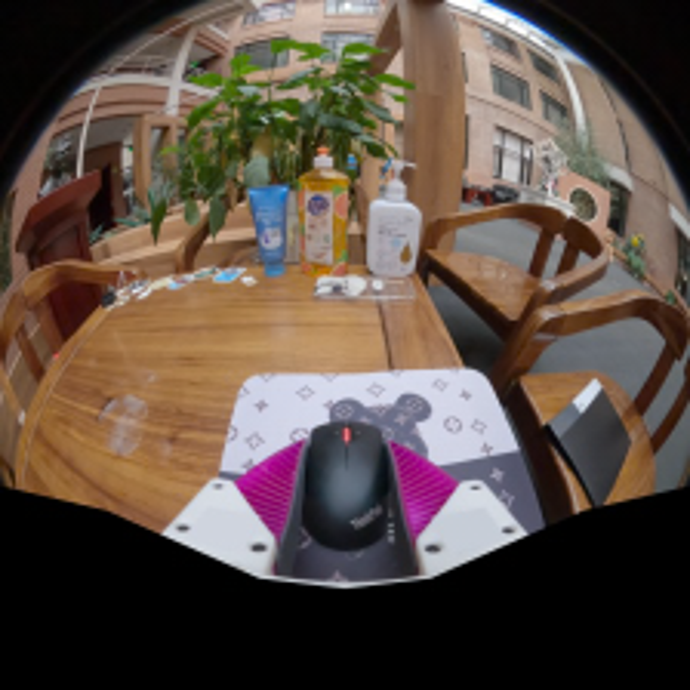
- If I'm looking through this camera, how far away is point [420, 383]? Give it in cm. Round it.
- The depth is 26 cm.
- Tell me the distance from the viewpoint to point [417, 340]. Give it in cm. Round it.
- 32 cm.
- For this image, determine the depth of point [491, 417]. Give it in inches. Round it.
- I'd estimate 9 in.
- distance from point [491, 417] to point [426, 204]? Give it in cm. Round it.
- It's about 145 cm.
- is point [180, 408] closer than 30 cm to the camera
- yes
